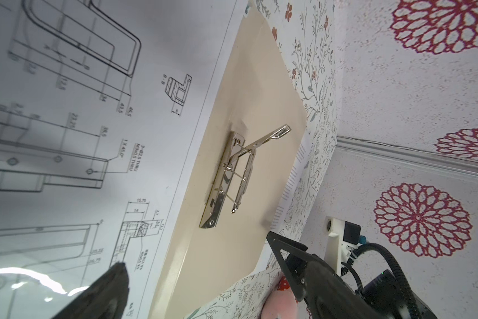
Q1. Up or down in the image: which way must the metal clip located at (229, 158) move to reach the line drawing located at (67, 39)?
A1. Up.

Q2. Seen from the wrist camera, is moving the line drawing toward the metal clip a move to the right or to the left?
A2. Right.

